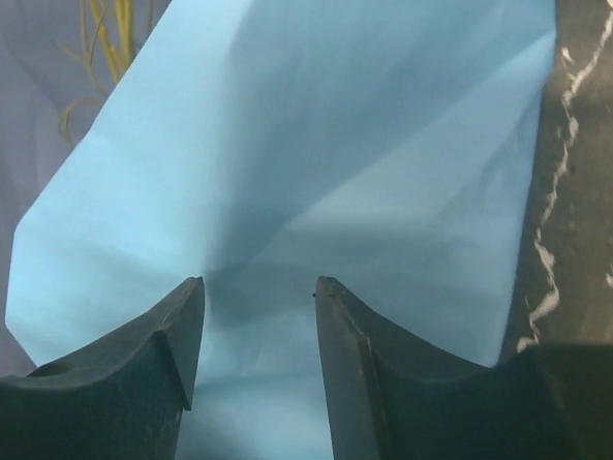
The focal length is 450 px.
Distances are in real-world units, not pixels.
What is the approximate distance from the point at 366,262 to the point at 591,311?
0.254 feet

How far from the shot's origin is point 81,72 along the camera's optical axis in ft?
0.787

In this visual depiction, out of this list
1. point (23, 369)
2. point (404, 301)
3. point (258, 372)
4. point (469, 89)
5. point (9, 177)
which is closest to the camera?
point (469, 89)

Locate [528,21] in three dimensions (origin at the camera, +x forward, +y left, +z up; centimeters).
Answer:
(14.1, -6.7, 6.3)

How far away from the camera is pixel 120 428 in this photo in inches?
2.35

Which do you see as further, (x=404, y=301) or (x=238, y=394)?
(x=238, y=394)

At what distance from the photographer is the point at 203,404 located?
218 millimetres

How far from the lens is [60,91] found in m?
0.249

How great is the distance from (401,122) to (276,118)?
4.2 cm

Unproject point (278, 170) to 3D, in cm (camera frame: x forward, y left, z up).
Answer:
(16.3, 1.1, 2.2)

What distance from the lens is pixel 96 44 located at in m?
0.231

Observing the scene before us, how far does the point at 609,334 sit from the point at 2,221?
0.346 m

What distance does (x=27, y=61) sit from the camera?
256 mm

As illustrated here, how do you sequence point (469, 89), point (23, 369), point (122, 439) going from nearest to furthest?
point (122, 439) < point (469, 89) < point (23, 369)

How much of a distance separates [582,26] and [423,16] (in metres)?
0.051

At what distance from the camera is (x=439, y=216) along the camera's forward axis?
15.8 centimetres

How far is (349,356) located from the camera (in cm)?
8.9

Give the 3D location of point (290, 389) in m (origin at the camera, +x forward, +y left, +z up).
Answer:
(0.203, 0.007, -0.072)

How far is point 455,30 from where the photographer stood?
0.141 m

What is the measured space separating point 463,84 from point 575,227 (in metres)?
0.062

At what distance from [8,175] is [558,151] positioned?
31.1 cm

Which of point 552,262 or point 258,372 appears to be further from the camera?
point 258,372

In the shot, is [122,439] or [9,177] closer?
[122,439]
